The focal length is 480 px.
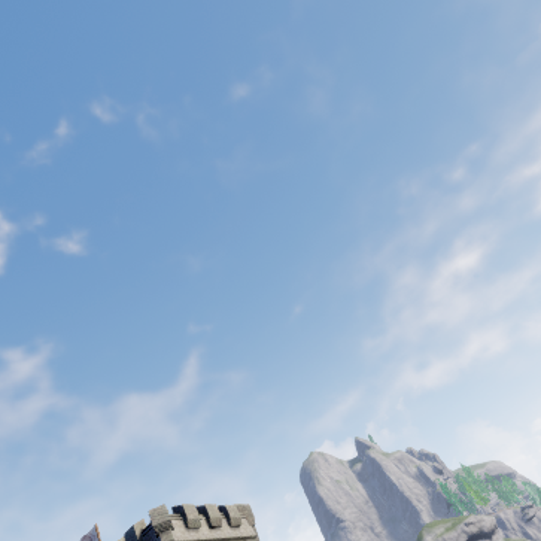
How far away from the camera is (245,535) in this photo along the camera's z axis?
122ft

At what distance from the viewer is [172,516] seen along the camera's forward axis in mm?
32913

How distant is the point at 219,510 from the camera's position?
37.7 meters

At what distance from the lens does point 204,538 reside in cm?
3341

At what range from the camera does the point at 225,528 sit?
3612 cm

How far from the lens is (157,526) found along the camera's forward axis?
31295mm
